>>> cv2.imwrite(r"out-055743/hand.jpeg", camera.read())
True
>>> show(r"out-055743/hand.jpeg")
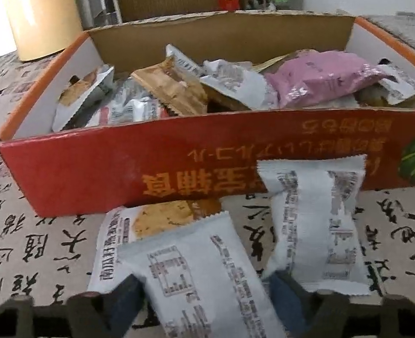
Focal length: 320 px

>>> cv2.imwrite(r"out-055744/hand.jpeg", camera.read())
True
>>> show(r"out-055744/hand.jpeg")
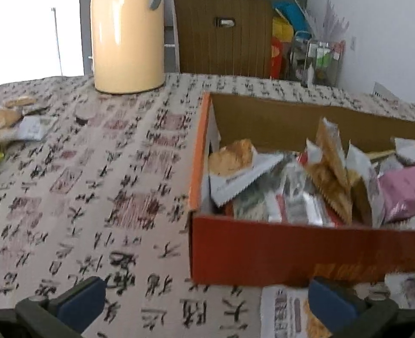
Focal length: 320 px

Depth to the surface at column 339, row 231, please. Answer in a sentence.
I'd say 188 mm.
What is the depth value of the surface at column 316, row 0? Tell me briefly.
About 2433 mm.
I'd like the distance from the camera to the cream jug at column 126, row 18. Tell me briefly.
Close to 501 mm.
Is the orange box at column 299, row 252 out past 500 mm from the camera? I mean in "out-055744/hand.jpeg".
No.
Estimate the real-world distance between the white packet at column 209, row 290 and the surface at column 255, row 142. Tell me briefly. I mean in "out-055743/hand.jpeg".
approx 82 mm
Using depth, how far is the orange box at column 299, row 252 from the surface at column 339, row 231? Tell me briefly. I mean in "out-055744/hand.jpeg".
Roughly 31 mm.
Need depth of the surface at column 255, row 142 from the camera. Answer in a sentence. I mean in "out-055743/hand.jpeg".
The surface at column 255, row 142 sits about 174 mm away.
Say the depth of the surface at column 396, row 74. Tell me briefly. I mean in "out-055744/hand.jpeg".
Maybe 1294 mm.
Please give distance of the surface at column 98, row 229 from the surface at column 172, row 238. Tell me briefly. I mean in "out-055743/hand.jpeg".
Approximately 70 mm.
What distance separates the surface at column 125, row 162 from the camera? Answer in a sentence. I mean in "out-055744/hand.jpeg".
That's 369 mm.
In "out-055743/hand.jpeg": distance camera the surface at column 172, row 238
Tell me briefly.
Somewhere near 156 mm.
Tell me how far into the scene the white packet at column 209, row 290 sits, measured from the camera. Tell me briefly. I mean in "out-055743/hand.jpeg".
Looks like 141 mm.
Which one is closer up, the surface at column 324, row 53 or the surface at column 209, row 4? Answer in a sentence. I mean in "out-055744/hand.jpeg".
It looks like the surface at column 209, row 4 is nearer.
